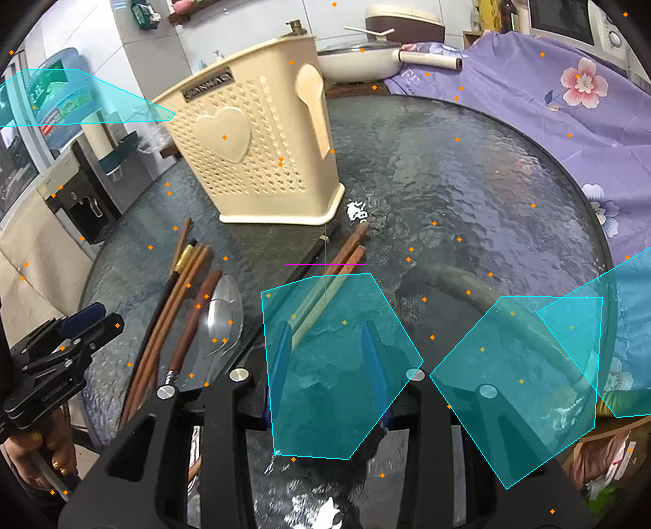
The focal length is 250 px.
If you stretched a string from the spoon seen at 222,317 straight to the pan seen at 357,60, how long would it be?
71.4 cm

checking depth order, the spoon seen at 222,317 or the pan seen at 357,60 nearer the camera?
The spoon

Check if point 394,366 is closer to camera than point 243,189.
Yes

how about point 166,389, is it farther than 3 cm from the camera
Yes

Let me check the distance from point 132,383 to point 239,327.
10.7 cm

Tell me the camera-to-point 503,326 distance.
12.9 cm

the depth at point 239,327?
16.0 cm

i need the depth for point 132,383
13.5 cm

